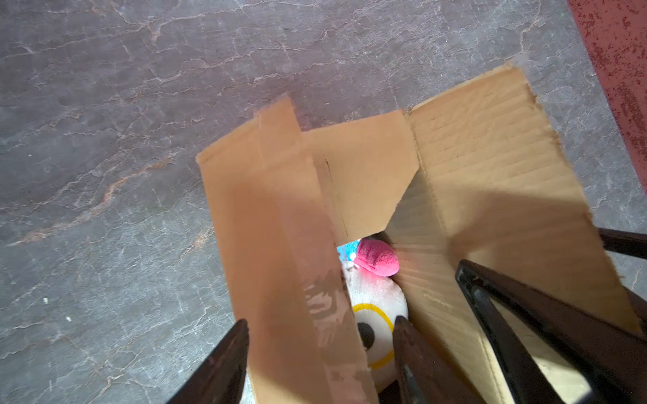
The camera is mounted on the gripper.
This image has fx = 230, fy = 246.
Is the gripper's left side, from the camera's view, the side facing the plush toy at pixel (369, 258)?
No.

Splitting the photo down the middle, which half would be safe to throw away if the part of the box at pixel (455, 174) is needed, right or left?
Left.

